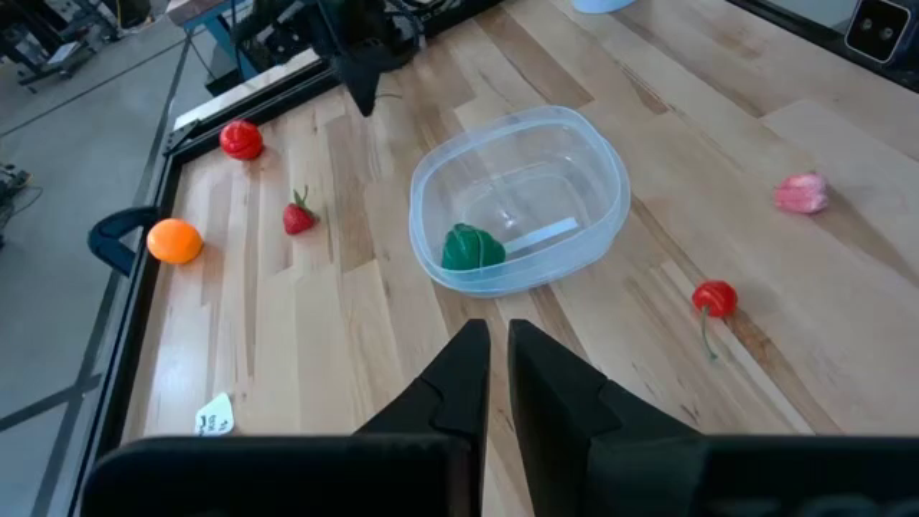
Q: With x increasing rightward in the image, would sorting the list [the red tomato @ [715, 295], the strawberry @ [302, 217]] by descending x leave it unchanged?
(A) yes
(B) no
A: (A)
Q: If the strawberry @ [302, 217] tows the red tomato @ [715, 295] behind it, which way is the pair heading in the image, left or right?
(A) right
(B) left
A: (B)
Q: If a torch held at the camera lights two identical objects, which ends up lit more weakly, the strawberry @ [302, 217] or the red tomato @ [715, 295]?
(A) the strawberry
(B) the red tomato
A: (A)
